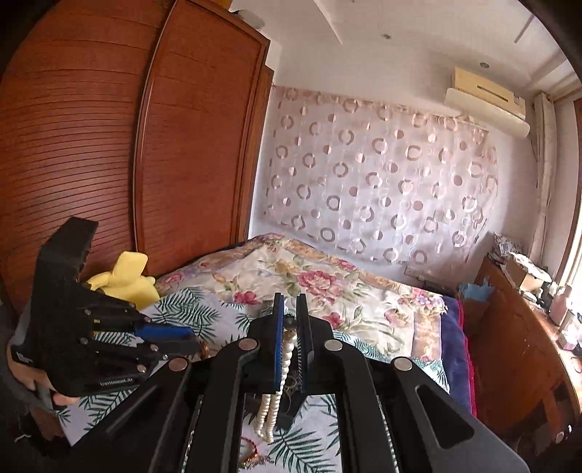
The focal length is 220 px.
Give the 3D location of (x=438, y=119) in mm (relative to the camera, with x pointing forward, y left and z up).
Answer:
(1403, -1294, 1098)

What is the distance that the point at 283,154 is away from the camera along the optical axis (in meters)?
2.150

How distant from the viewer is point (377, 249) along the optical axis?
1999 millimetres

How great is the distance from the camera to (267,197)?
7.791 ft

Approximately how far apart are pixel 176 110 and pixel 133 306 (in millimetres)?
944

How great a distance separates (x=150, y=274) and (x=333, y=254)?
5.545 ft

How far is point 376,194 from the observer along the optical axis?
1.871 metres

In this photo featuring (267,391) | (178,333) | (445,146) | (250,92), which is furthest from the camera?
(445,146)

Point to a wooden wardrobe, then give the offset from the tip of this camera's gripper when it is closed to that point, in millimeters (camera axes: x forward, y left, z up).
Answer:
(109, 146), offset (452, 688, 415)

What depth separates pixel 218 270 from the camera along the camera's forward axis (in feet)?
3.431

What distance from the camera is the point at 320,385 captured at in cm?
6.8

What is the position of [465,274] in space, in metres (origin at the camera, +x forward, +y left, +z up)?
(1.617, -1.641, -0.272)

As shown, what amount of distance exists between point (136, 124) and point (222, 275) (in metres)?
0.785

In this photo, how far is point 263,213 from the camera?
2.447 metres

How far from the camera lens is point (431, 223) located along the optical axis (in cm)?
169.3

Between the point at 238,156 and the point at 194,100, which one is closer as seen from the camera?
the point at 194,100

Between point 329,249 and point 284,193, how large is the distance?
0.725 metres

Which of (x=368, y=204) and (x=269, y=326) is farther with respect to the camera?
(x=368, y=204)
